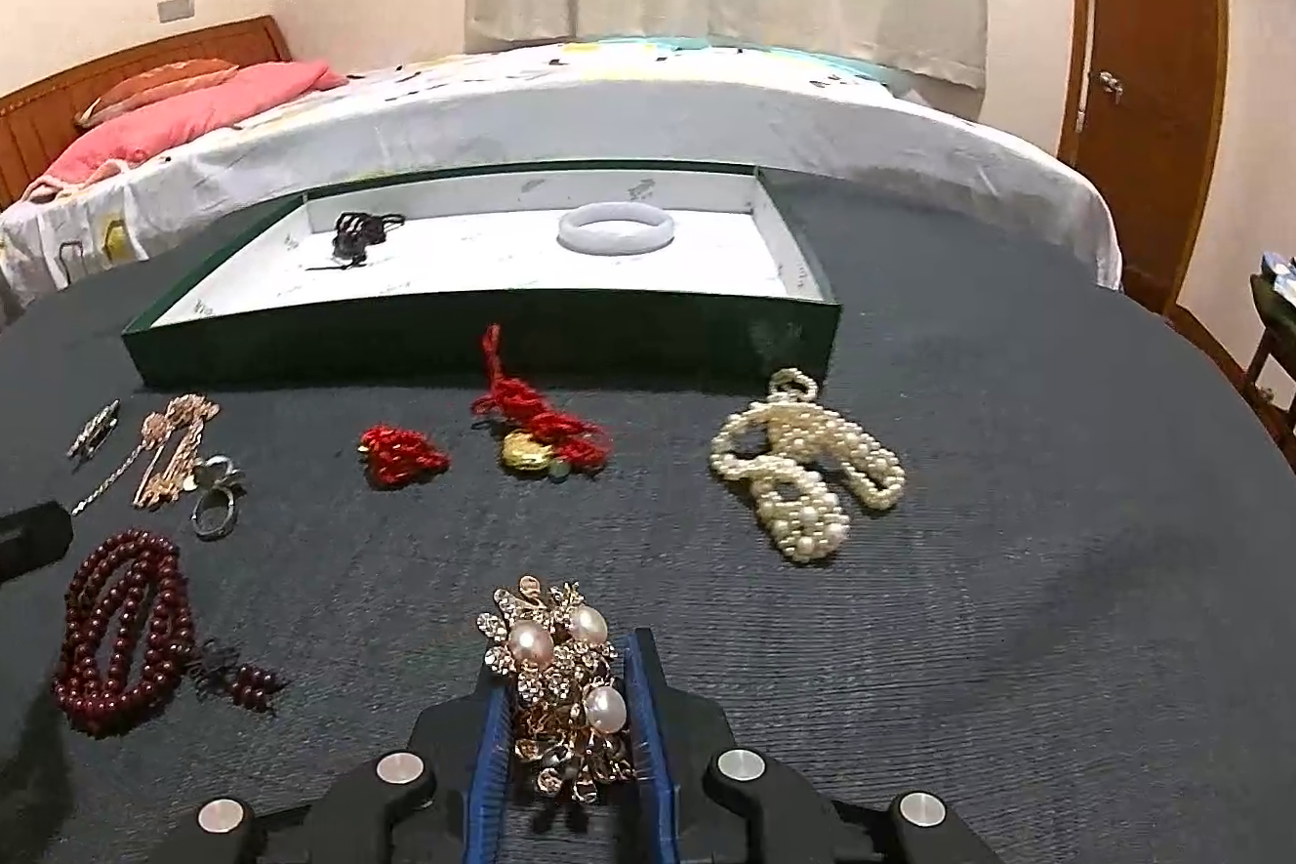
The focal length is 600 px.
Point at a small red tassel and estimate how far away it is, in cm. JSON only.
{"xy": [400, 454], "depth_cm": 18.1}
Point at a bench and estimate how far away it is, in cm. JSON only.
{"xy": [1003, 633], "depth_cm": 13.0}
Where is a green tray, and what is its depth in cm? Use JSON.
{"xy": [466, 335], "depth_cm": 21.3}
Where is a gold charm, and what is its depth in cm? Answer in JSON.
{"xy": [526, 453], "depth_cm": 18.2}
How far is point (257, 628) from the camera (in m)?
0.148
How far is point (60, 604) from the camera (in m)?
0.156
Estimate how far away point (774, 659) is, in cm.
13.4
